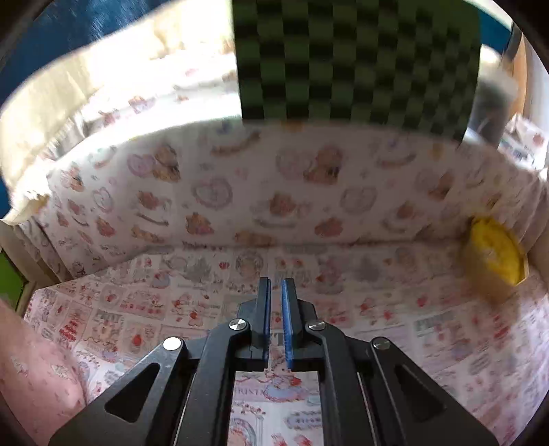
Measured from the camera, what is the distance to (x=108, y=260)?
0.771 feet

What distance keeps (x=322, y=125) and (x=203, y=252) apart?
0.174 meters

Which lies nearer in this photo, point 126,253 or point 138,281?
point 138,281

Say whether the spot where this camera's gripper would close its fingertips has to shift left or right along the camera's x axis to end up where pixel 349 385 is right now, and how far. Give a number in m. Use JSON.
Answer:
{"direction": "right", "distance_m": 0.023}

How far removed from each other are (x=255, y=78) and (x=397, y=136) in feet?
0.381

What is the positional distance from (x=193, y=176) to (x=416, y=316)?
241 mm

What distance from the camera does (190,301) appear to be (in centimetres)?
18.0

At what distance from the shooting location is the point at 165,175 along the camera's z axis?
0.533 feet

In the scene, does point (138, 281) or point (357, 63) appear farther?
point (138, 281)

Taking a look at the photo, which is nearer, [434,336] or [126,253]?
[434,336]

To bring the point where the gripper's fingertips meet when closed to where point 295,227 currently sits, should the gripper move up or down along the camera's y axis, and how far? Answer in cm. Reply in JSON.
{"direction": "up", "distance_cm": 3.7}

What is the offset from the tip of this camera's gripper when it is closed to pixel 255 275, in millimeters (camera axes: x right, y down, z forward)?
(-17, 10, 69)

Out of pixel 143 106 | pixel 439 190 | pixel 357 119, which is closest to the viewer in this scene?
pixel 357 119

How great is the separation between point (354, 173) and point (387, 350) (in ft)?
0.453

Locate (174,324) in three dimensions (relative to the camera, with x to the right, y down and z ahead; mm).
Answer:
(-90, 87, 163)

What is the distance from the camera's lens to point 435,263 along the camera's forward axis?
0.634 feet

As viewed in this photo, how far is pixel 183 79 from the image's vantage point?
0.616ft

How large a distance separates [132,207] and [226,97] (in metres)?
0.148

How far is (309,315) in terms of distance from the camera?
0.092 metres

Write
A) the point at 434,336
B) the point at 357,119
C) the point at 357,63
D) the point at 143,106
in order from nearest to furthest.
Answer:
the point at 357,63
the point at 357,119
the point at 434,336
the point at 143,106

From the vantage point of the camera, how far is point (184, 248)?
228mm

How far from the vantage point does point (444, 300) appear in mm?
159

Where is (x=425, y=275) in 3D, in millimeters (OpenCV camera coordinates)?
(168, 51, 185)

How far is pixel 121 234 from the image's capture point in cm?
20.9

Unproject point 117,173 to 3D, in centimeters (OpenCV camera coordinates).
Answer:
(-14.8, -5.3, 15.5)

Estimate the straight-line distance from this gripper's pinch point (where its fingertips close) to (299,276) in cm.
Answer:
7.1
